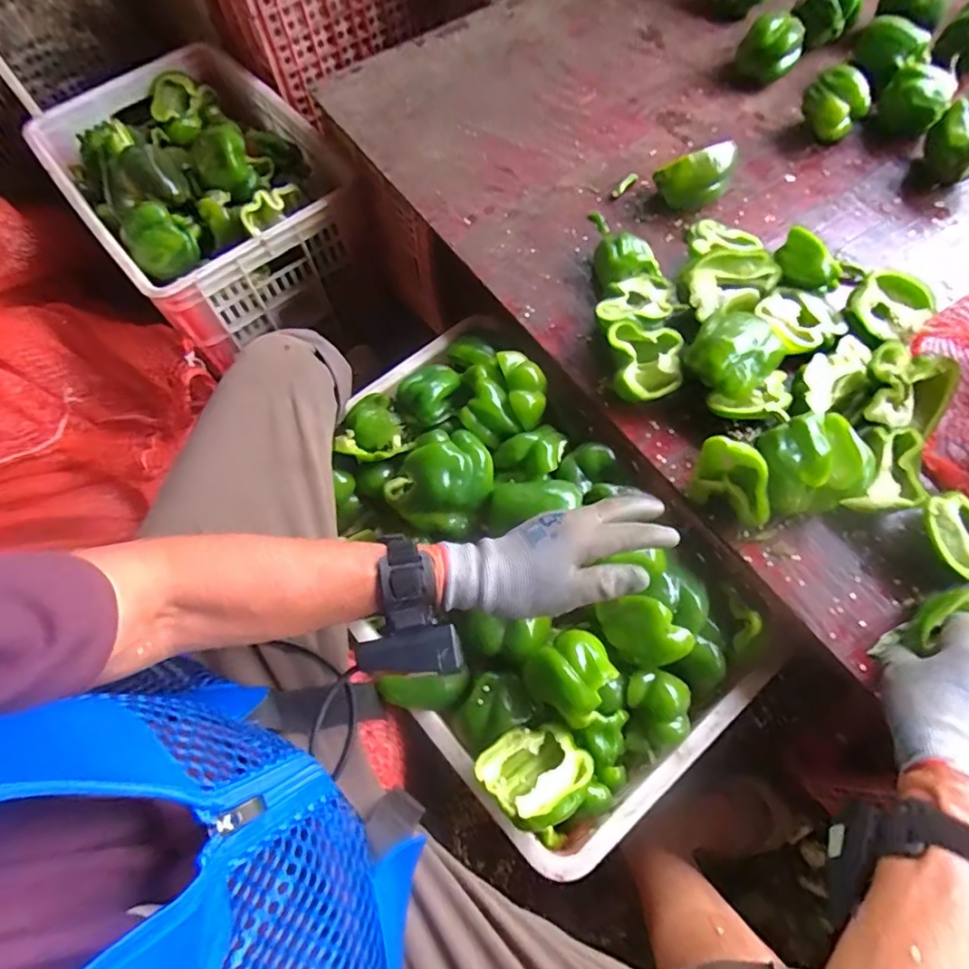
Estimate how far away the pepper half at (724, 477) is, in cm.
50.0
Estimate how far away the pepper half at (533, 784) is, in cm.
46.0
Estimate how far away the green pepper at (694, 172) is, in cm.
66.1
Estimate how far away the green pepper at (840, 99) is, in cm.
69.2
